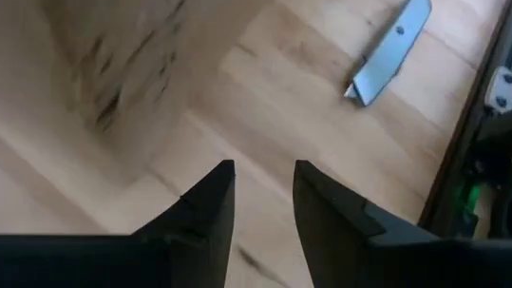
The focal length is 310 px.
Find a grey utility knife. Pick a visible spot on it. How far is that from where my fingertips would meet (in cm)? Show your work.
Where the fingertips would meet: at (263, 171), depth ≈ 10.9 cm
Grey utility knife: at (390, 48), depth ≈ 25.7 cm
Ahead = object depth - fingertip depth = 25.7 - 10.9 = 14.8 cm
Right of the fingertips ≈ 12.2 cm
Down from the fingertips ≈ -7.8 cm
Distance = √(ahead² + right² + down²) = √(14.8² + 12.2² + (-7.8)²) = 20.7 cm
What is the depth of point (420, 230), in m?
0.060
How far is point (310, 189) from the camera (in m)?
0.083
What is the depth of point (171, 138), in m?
0.204
